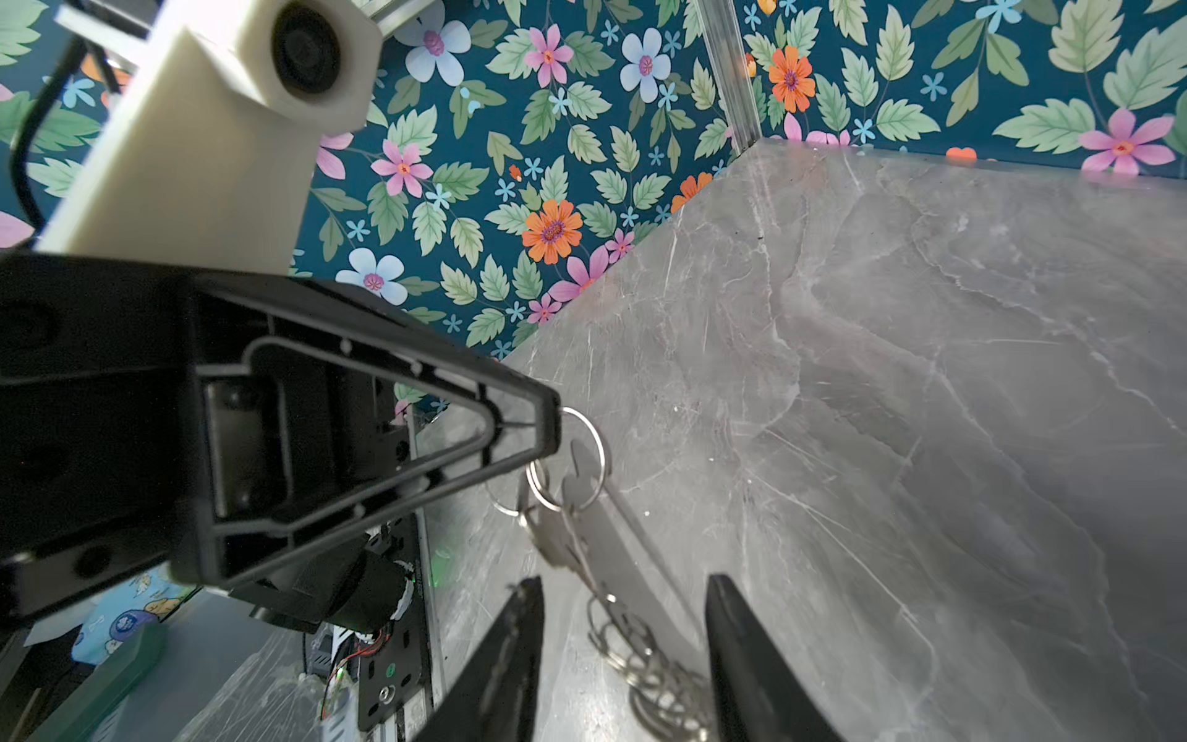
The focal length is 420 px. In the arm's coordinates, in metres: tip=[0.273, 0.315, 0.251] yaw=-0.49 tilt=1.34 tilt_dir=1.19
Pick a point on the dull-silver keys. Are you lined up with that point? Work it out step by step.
Dull-silver keys: at (554, 543)
Where the gripper would land if lowered vertically: below the image
Gap right in the image ~ -0.178 m
Gap up in the image ~ 0.150 m
Image right, in the arm's axes = (cos(yaw), sin(yaw)) = (cos(-0.49), sin(-0.49)) = (0.882, -0.471)
Image up, in the arm's axes = (-sin(yaw), cos(yaw)) = (0.471, 0.882)
Move = gap right * image right + gap up * image up = -0.178 * (0.882, -0.471) + 0.150 * (0.471, 0.882) = (-0.086, 0.216) m
Target = tip + move = (0.273, 0.315) + (-0.086, 0.216) = (0.187, 0.531) m
Distance to move = sqrt((-0.086)**2 + 0.216**2) = 0.232 m
Lined up (within 0.02 m)? 0.232 >= 0.02, so no
